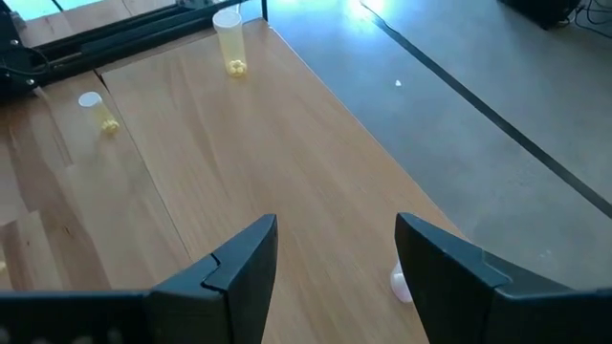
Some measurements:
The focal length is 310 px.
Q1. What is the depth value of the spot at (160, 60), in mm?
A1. 340

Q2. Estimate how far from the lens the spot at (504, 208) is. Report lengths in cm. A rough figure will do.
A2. 138

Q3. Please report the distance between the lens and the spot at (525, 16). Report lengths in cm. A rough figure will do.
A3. 213

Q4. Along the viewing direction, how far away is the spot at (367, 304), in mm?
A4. 227

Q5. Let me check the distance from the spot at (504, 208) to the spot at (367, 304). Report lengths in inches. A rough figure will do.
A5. 56

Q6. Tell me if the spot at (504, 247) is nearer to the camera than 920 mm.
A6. no

